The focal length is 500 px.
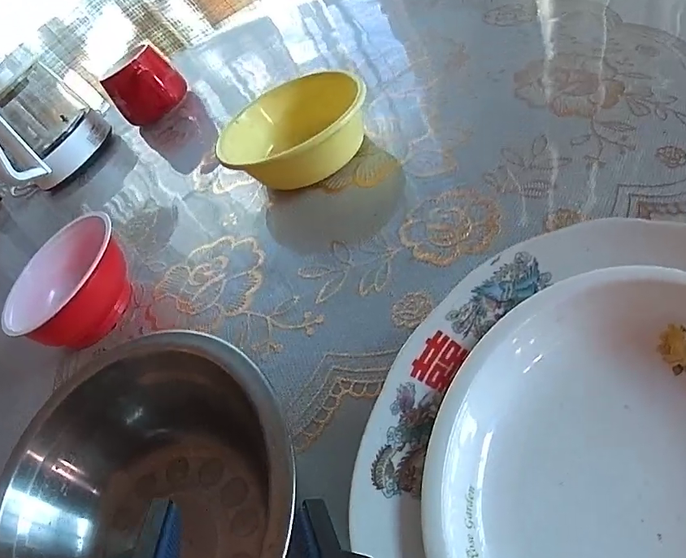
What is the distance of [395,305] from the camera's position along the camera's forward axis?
249 millimetres

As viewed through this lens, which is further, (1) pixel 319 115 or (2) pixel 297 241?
(1) pixel 319 115

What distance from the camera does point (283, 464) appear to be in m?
0.14

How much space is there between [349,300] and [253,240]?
99 mm

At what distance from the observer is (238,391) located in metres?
0.17

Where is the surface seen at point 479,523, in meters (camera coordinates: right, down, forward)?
(0.048, 0.076, 0.144)

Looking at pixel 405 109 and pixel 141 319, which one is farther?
pixel 405 109

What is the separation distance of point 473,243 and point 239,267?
148 millimetres

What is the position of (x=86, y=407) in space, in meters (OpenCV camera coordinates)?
(-0.120, 0.058, 0.206)

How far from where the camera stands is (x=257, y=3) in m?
0.97

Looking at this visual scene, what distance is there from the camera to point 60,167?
0.56 meters

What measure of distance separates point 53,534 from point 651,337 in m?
0.28

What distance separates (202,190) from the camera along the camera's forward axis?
403 millimetres

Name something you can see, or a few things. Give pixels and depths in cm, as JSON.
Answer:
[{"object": "white rose-printed plate", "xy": [629, 478], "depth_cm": 13.9}]

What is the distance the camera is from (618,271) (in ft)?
0.54

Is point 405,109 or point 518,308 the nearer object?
point 518,308

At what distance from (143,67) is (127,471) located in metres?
0.49

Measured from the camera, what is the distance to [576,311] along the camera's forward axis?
6.62 inches
